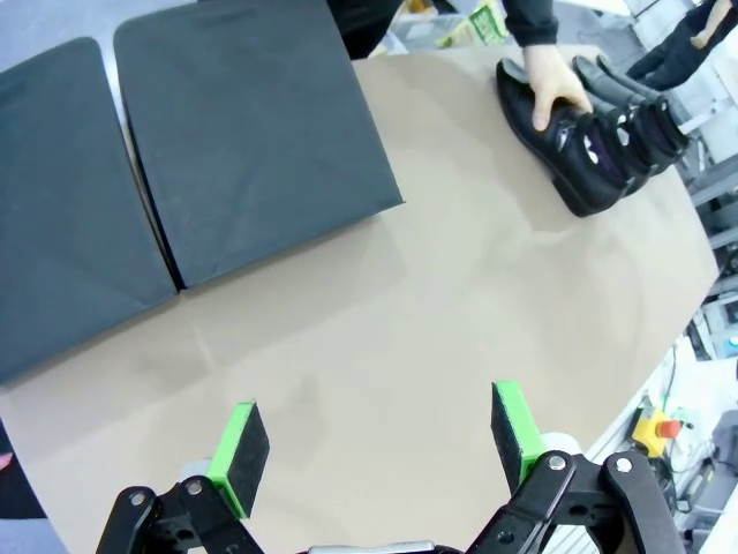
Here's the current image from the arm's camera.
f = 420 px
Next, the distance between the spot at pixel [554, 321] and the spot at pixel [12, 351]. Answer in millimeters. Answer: About 579 millimeters
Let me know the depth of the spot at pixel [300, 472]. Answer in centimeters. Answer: About 35.9 centimeters
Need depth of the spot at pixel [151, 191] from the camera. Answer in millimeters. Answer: About 293 millimeters
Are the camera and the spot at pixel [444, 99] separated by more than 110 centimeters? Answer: No
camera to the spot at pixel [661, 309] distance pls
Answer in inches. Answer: About 23.4 inches
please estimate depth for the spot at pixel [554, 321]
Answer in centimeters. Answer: About 50.0 centimeters
